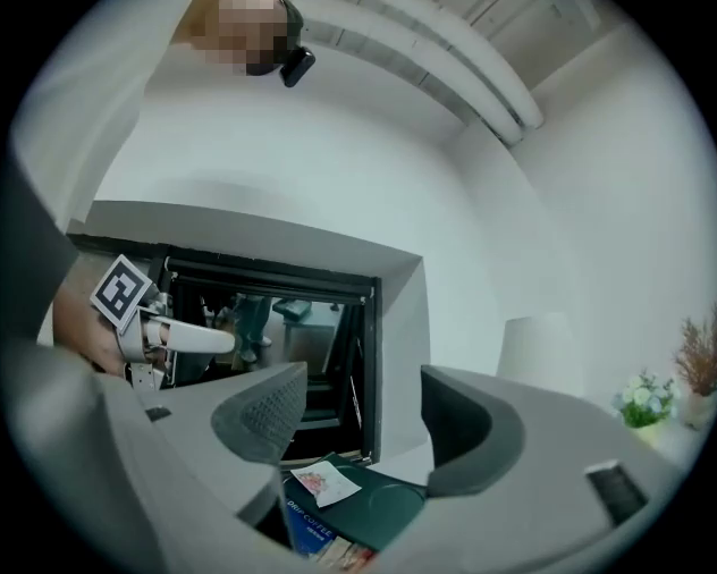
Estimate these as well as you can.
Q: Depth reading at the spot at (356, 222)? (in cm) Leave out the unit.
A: 48.1
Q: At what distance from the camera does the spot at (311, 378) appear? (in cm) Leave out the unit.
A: 114.7
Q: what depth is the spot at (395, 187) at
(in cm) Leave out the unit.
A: 61.0
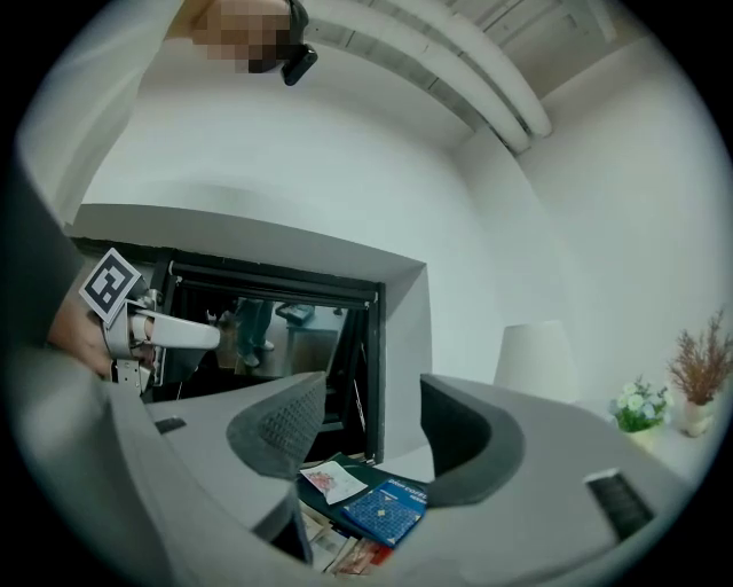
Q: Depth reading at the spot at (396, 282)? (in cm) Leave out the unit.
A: 74.4
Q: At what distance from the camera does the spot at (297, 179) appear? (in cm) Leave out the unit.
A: 43.7
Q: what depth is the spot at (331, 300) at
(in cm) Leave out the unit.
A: 69.6
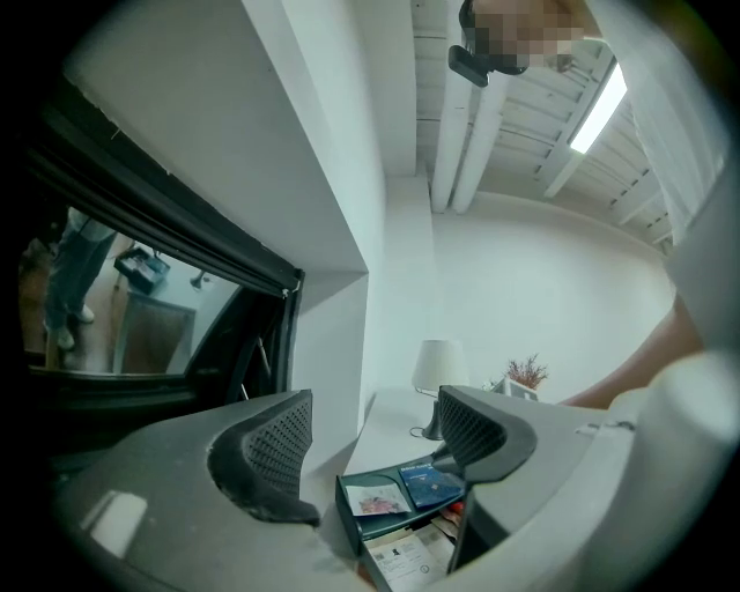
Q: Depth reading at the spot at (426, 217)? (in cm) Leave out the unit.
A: 133.1
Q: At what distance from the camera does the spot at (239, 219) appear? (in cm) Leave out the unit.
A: 33.5
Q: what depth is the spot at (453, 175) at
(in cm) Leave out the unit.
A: 111.0
